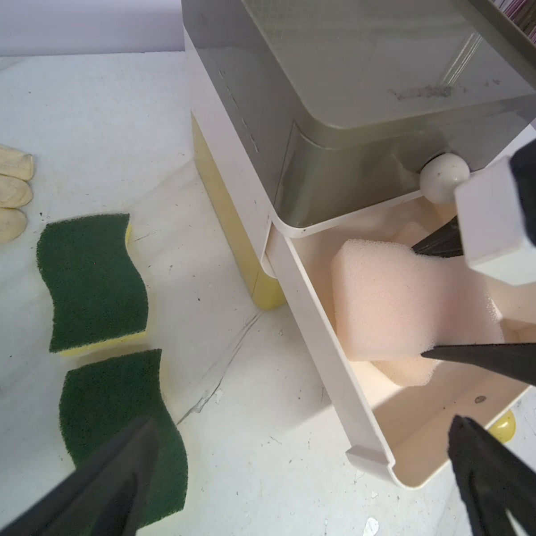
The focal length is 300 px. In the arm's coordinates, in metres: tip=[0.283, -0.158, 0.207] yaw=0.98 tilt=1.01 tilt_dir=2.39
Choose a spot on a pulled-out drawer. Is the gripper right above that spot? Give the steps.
Pulled-out drawer: at (349, 408)
Spot straight below the gripper: (253, 443)
Offset right in the image ≈ 0.048 m
Offset up in the image ≈ 0.016 m
Image right, in the arm's axes = (cos(yaw), sin(yaw)) = (cos(0.98), sin(0.98)) = (0.557, 0.830)
Image up, in the arm's axes = (-sin(yaw), cos(yaw)) = (-0.830, 0.557)
Move = offset right × image right + offset up × image up = 0.048 × (0.557, 0.830) + 0.016 × (-0.830, 0.557) = (0.013, 0.049) m
Target = tip + move = (0.283, -0.158) + (0.013, 0.049) = (0.296, -0.109) m
Length of the move = √(0.013² + 0.049²) = 0.051 m
Lined up (within 0.02 m)? 0.051 ≥ 0.02, so no
